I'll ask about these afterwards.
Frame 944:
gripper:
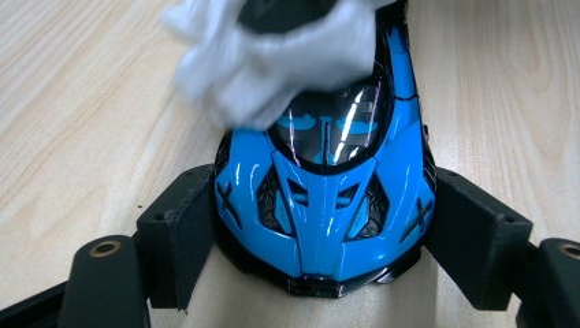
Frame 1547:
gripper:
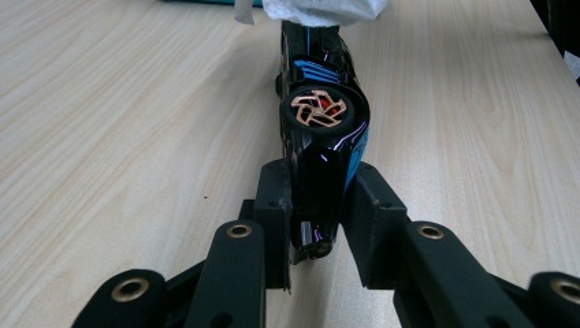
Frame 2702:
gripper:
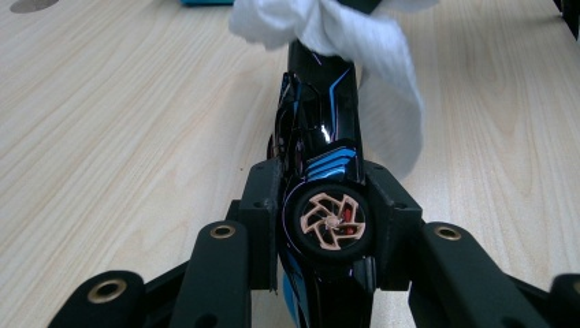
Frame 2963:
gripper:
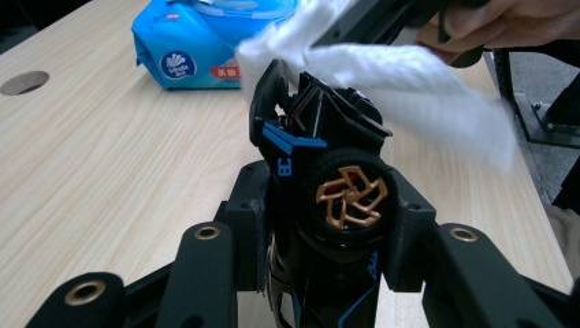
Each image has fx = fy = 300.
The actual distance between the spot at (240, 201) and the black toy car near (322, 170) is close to 2.3 cm.
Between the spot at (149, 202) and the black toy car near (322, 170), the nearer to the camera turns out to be the black toy car near (322, 170).
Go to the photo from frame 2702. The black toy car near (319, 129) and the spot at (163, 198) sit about 11.0 cm from each other.
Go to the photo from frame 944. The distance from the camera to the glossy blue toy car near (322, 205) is 7.6 cm.
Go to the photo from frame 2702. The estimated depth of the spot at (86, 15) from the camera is 29.9 cm.
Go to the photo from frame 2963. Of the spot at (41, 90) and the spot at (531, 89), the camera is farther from the spot at (531, 89).
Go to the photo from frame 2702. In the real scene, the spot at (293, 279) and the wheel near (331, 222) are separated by 1.9 cm, point to point.
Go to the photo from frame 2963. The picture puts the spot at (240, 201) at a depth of 7.7 cm.
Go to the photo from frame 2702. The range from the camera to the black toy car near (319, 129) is 9.0 cm.
